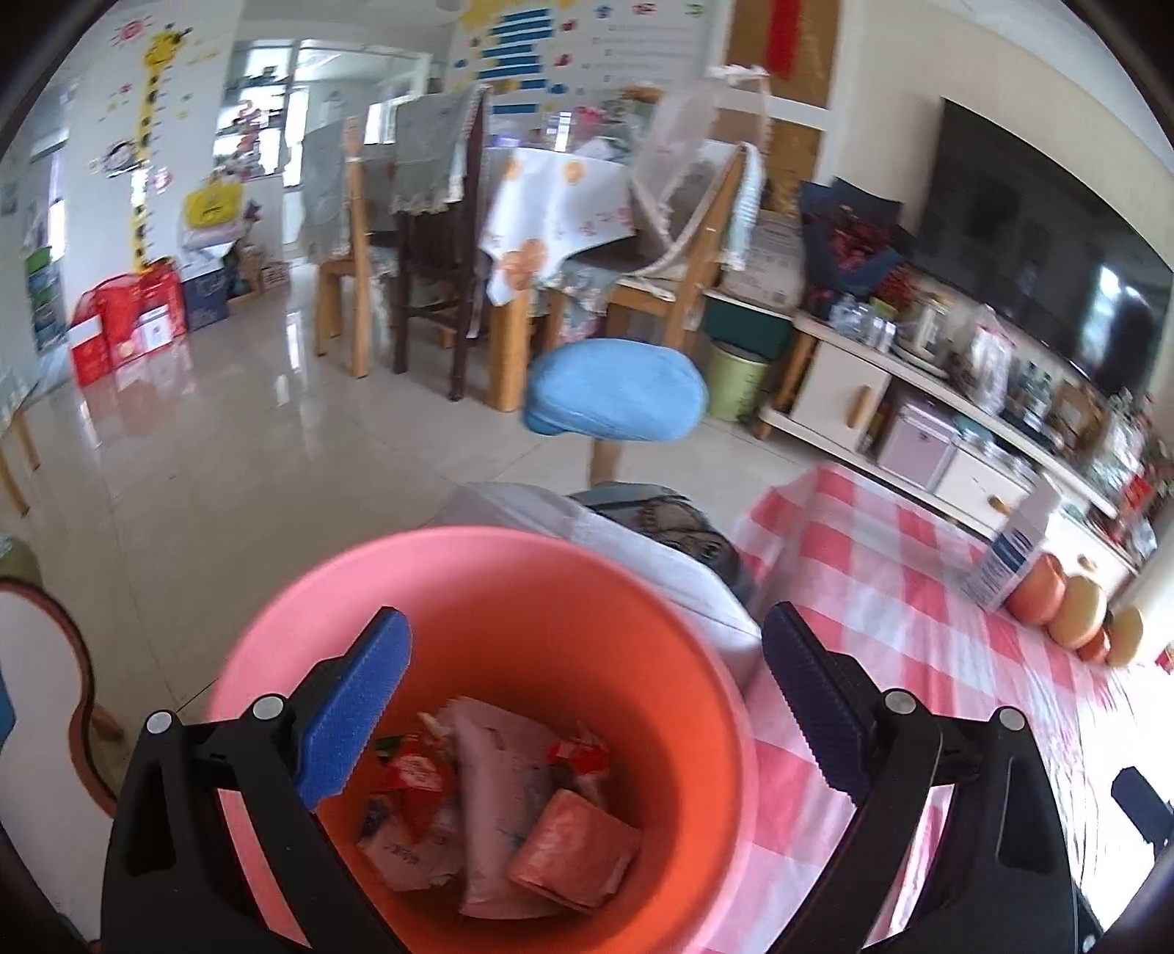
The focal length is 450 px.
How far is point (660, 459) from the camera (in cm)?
126.6
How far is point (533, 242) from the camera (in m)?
1.02
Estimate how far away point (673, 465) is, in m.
1.25
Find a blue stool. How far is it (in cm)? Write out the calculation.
Position in the image: (605, 389)
Endpoints: (579, 342), (637, 440)
Apparent size = √((637 - 579)² + (440 - 342)²) = 114 px
True size ≈ 14.9 cm
Depth = focal length × true size / apparent size = 450 × 14.9 / 114 = 58.8 cm
